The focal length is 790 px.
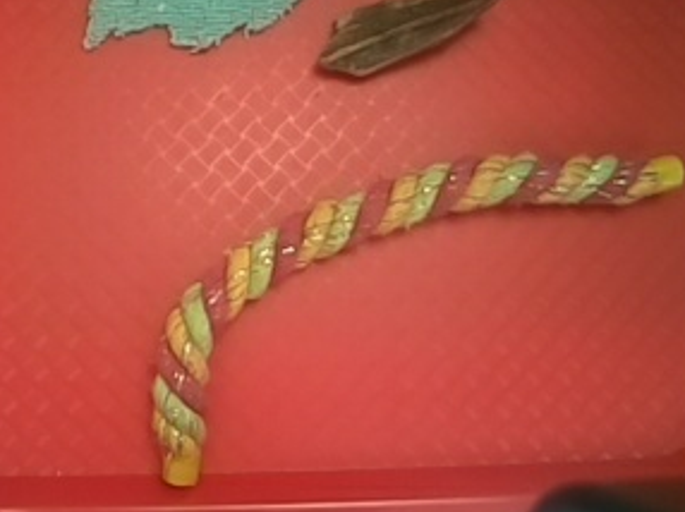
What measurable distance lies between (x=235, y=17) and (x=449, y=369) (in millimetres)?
149

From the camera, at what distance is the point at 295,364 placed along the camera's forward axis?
0.277m

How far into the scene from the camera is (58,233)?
0.884ft

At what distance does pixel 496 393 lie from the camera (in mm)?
289

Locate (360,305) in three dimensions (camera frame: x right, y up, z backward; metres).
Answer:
(0.007, -0.017, -0.284)

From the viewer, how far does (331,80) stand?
0.294 metres

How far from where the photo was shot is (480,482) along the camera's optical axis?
0.278 meters

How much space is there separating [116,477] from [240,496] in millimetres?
44

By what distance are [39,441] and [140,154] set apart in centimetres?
10.7

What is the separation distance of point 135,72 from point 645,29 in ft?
0.638

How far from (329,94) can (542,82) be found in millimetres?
80

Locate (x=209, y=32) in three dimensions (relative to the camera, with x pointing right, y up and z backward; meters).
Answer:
(-0.048, 0.082, -0.287)

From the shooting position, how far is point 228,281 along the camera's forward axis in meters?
0.270

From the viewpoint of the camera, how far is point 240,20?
0.290 meters

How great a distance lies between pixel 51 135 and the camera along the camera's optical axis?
0.897 ft

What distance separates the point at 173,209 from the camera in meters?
0.278

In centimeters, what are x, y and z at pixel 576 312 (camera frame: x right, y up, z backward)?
(8.5, -2.0, -29.8)
